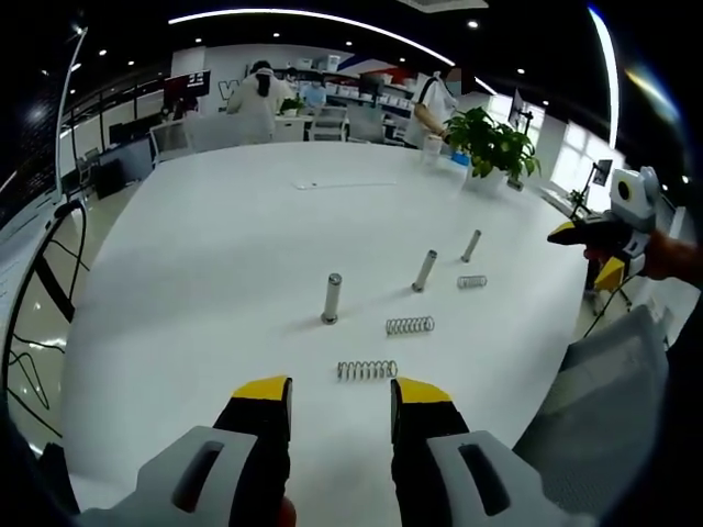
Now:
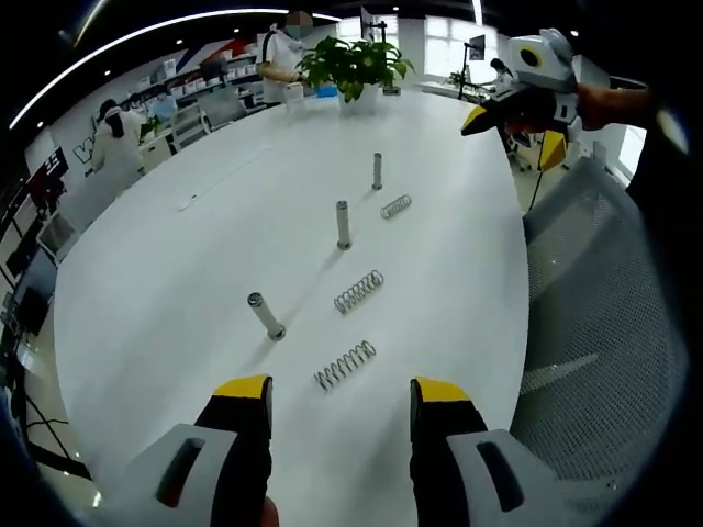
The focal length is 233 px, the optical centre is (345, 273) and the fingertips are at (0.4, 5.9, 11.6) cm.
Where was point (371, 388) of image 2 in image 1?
[381, 399]
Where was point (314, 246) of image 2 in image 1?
[390, 278]
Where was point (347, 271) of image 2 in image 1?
[408, 307]
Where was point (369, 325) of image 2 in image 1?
[403, 353]
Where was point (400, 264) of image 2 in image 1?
[453, 324]
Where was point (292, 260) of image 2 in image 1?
[371, 276]
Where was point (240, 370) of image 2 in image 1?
[281, 327]
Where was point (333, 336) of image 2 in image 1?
[370, 346]
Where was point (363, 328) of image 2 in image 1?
[397, 353]
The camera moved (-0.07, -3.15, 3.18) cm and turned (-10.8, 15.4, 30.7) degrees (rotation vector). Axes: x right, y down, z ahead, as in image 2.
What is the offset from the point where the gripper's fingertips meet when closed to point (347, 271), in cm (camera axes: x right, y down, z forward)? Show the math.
Same point in image 1: (408, 307)
Lens distortion: small
Corrected for the turn = (408, 307) rotated by (10.8, -15.4, -30.7) degrees = (343, 245)
Disparity in y = 245 - 271 = -26 px
Pixels from centre = 245 - 273 = -28 px
Depth = (focal length * move down - pixels from centre * move ahead) / disparity = (233 * (-3.15) - (-28) * 3.18) / (-26) = (-733.95 - (-89.04)) / (-26) = -644.91 / (-26) = 24.8 cm
Right of the camera = (x - centre x) * depth / focal length = (347 - 345) * 24.8 / 233 = 0.2 cm
Down from the camera = (y - centre y) * depth / focal length = (271 - 273) * 24.8 / 233 = -0.2 cm
Offset = (right, down, depth) - fingertips = (0.2, -0.2, 24.8) - (0.4, 5.9, 11.6) = (-0.2, -6.1, 13.2) cm
Between the fingers? no
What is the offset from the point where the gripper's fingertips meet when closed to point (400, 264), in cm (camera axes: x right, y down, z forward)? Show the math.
Same point in image 1: (453, 324)
Lens distortion: small
Corrected for the turn = (453, 324) rotated by (10.8, -15.4, -30.7) degrees = (385, 238)
Disparity in y = 238 - 264 = -26 px
Pixels from centre = 238 - 273 = -35 px
Depth = (focal length * move down - pixels from centre * move ahead) / disparity = (233 * (-3.15) - (-35) * 3.18) / (-26) = (-733.95 - (-111.3)) / (-26) = -622.65 / (-26) = 23.9 cm
Right of the camera ≈ 5.8 cm
Down from the camera ≈ -1.0 cm
Offset = (right, down, depth) - fingertips = (5.8, -1.0, 23.9) - (0.4, 5.9, 11.6) = (5.4, -6.9, 12.3) cm
Between the fingers? no
